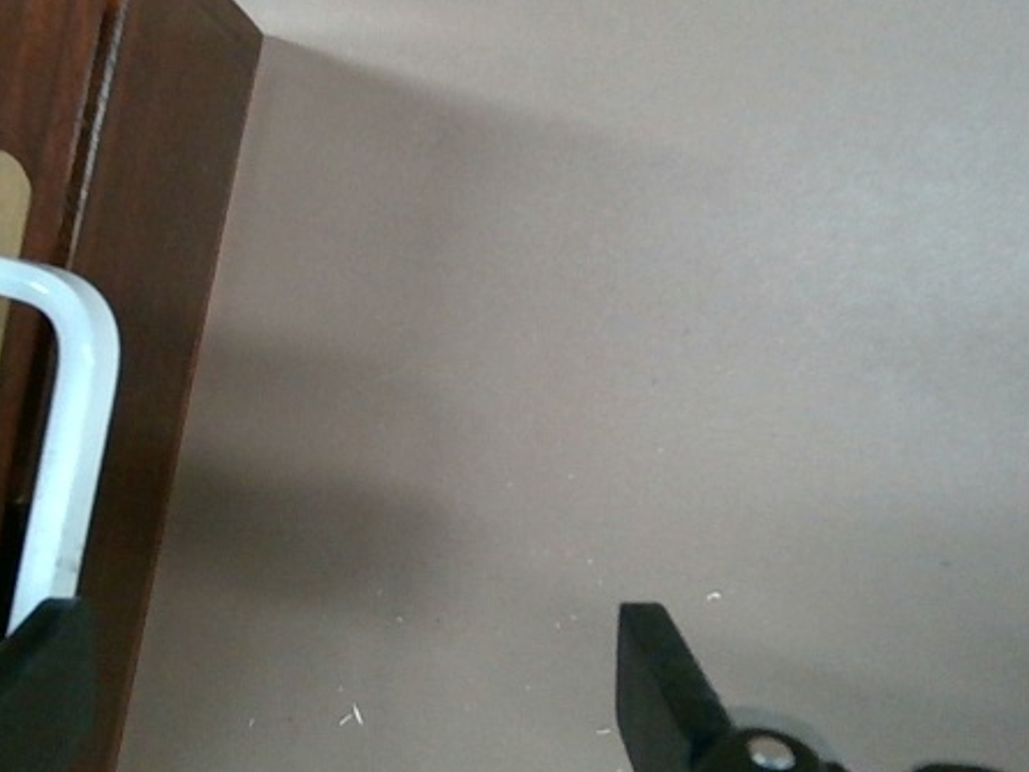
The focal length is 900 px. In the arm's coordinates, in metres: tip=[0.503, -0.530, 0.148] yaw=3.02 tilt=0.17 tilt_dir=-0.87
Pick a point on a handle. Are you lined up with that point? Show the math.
Handle: pixel (75, 417)
Where the gripper would land: (436, 493)
Error right in the picture ≈ -0.055 m
Error up in the picture ≈ 0.043 m
Picture right, in the arm's axes = (cos(yaw), sin(yaw)) = (cos(3.02), sin(3.02)) = (-0.993, 0.121)
Picture up, in the arm's axes = (-sin(yaw), cos(yaw)) = (-0.121, -0.993)
Move = error right × picture right + error up × picture up = -0.055 × (-0.993, 0.121) + 0.043 × (-0.121, -0.993) = (0.049, -0.049) m
Target = tip + move = (0.503, -0.530) + (0.049, -0.049) = (0.552, -0.579) m
Length of the move = √(0.049² + (-0.049)²) = 0.069 m
Lined up (within 0.02 m)? 0.069 ≥ 0.02, so no
